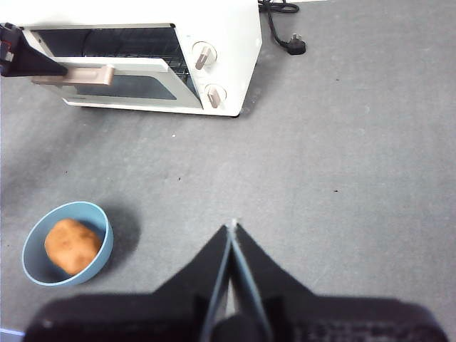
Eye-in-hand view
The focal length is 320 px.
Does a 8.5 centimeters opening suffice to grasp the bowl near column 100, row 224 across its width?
no

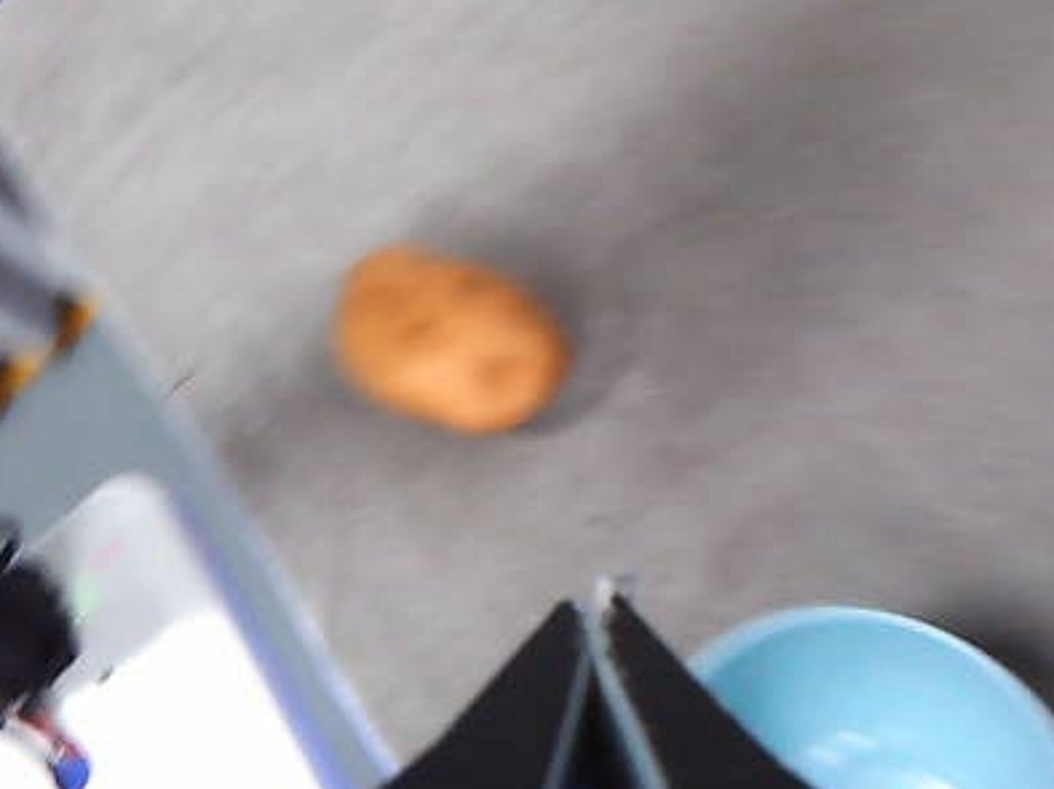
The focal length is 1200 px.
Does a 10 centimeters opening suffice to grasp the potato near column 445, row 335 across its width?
yes

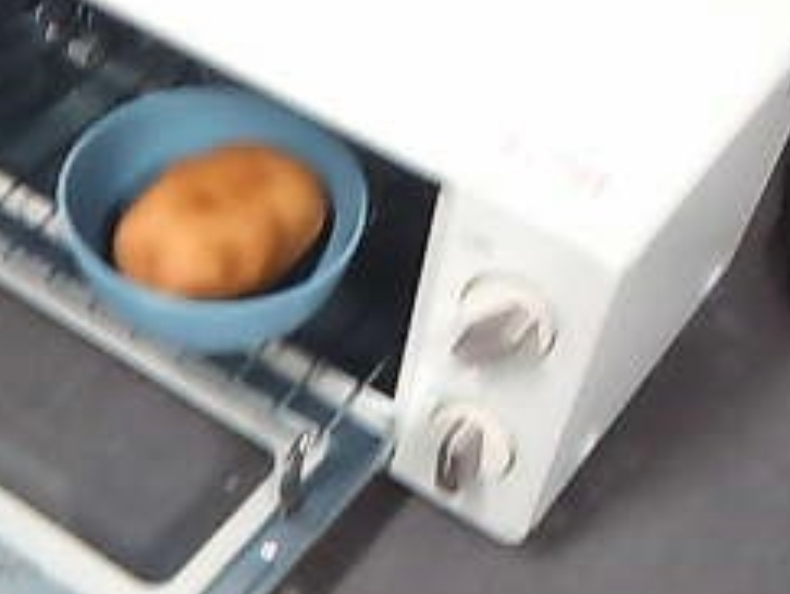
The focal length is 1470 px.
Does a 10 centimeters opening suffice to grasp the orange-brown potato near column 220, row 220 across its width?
yes

